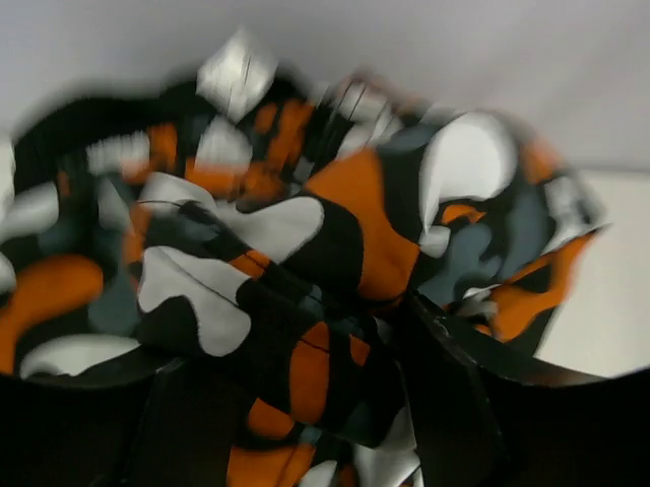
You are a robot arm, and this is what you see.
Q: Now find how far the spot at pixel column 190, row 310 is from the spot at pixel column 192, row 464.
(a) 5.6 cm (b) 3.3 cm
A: (b) 3.3 cm
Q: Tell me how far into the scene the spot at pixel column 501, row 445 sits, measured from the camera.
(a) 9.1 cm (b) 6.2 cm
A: (b) 6.2 cm
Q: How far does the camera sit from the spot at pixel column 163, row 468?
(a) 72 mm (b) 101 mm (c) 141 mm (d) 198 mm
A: (a) 72 mm
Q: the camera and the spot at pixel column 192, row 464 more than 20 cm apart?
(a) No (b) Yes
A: (a) No
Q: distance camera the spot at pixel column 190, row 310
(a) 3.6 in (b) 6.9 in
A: (a) 3.6 in
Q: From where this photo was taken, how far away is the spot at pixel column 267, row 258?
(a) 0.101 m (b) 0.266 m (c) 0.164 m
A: (a) 0.101 m
